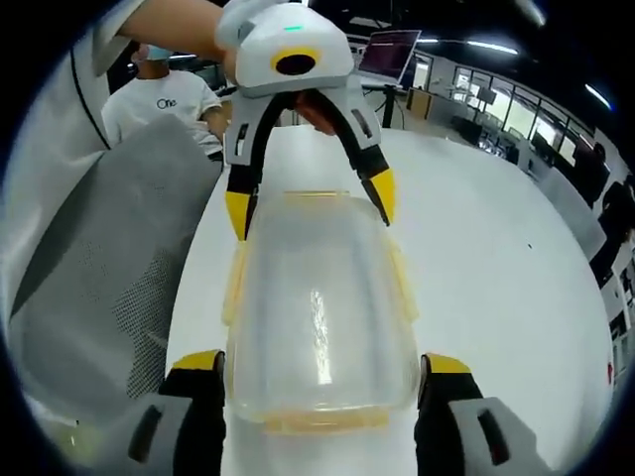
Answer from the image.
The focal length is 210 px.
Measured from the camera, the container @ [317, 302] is 16.7 centimeters away.
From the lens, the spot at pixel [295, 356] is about 13.8 centimeters away.
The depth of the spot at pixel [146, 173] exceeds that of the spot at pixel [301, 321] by 4.8 centimeters.
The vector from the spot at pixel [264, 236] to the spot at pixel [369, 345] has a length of 13.8 centimeters.
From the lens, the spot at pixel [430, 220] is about 28.1 centimeters away.
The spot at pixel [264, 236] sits 20.0 centimeters from the camera.
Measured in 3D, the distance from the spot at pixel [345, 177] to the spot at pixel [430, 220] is 15.8 centimeters.
